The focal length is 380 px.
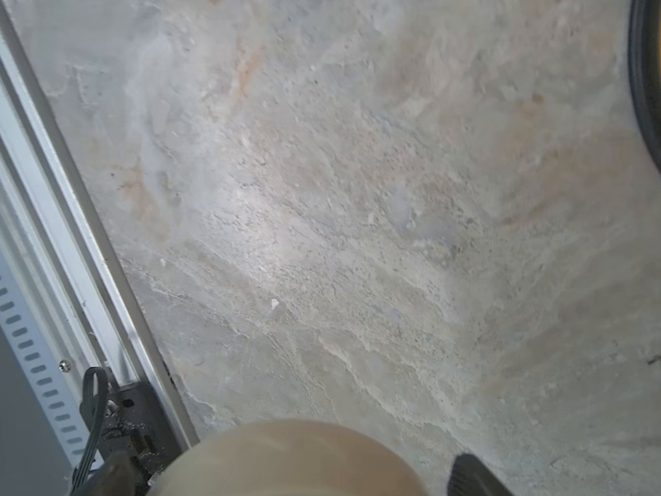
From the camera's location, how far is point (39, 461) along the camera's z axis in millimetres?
326

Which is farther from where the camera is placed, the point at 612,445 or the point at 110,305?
the point at 110,305

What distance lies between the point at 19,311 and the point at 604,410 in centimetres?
41.2

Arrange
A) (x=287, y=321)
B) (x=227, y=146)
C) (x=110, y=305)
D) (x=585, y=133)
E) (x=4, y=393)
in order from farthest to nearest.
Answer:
(x=4, y=393), (x=110, y=305), (x=287, y=321), (x=227, y=146), (x=585, y=133)

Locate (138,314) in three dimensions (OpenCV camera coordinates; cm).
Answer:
(-14.7, 4.7, 27.5)

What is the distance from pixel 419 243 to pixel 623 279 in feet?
0.329

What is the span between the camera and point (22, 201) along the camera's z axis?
262mm

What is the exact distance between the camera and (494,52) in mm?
196

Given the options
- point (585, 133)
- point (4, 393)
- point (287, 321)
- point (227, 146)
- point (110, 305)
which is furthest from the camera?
point (4, 393)

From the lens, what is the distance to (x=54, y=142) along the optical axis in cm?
24.8

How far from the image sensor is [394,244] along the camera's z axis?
0.227m

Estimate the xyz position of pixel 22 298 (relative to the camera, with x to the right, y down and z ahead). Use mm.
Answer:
(-249, 38, 283)

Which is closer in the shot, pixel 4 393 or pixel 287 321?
pixel 287 321

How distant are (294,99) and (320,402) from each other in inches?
7.22

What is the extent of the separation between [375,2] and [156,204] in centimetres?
17.3

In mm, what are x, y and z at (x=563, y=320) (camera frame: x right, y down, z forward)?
(124, 37, 221)

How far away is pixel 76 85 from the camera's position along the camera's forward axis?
0.776ft

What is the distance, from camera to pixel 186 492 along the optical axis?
89mm

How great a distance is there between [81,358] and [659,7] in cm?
39.3

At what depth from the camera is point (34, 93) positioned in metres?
0.242

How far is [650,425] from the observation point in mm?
227

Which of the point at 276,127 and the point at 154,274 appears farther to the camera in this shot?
the point at 154,274

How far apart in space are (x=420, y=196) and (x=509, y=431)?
0.143 meters
